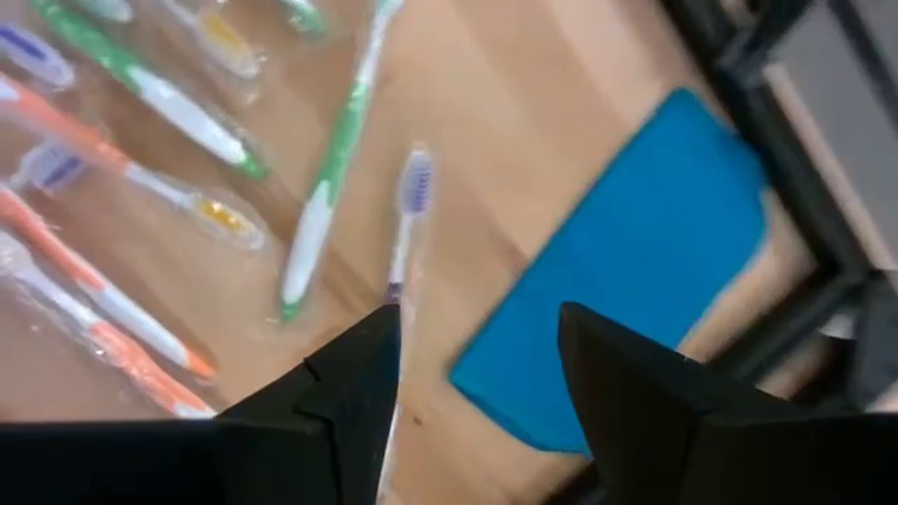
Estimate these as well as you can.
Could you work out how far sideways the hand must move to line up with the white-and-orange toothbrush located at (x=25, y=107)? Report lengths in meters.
left: 0.194
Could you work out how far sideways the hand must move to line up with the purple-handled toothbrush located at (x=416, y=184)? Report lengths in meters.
left: 0.025
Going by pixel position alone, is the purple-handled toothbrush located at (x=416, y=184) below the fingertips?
no
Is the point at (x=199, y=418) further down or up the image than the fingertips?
down
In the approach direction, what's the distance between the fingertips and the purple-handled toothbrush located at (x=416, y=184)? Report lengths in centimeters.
12.9
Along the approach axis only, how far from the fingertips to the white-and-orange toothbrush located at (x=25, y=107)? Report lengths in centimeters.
11.1
